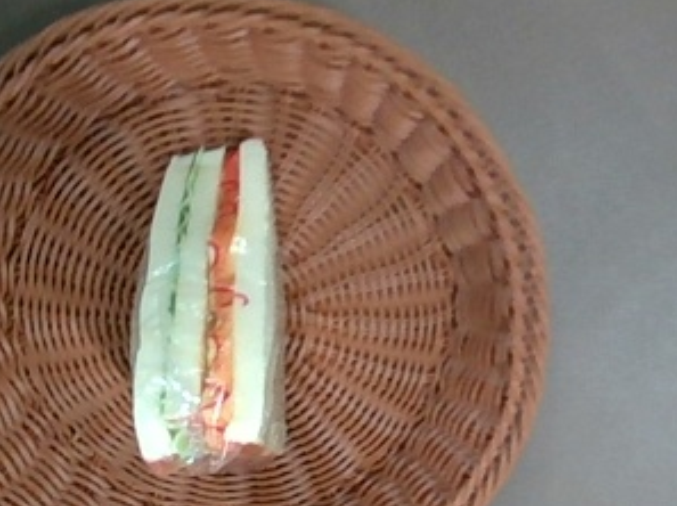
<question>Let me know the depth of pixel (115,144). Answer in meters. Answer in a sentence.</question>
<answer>I'd estimate 0.423 metres.</answer>
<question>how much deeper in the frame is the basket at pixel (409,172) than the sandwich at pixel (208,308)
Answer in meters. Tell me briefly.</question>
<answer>Approximately 0.068 metres.</answer>
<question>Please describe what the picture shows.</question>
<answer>A sandwich in clear plastic wrapping lies in a round, brown woven basket on a plain grey surface.</answer>
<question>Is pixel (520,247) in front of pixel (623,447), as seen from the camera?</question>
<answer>yes</answer>
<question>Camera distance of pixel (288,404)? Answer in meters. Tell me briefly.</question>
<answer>0.436 metres or so.</answer>
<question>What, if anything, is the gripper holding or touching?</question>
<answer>Nothing; no gripper is visible.</answer>
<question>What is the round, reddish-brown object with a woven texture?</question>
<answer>It is a wicker basket.</answer>
